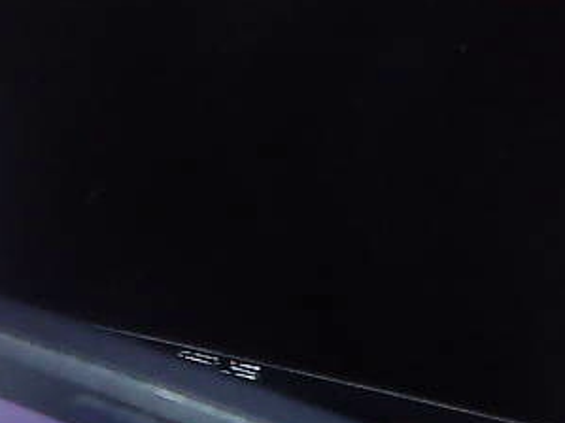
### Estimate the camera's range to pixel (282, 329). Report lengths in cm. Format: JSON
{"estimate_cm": 25.1}

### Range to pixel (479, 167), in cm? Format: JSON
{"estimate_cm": 19.4}

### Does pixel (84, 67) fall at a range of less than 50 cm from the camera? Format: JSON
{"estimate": true}

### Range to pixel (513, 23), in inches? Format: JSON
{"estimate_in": 6.7}

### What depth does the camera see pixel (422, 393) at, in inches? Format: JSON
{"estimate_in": 9.7}

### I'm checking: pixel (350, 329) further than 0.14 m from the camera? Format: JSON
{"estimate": true}

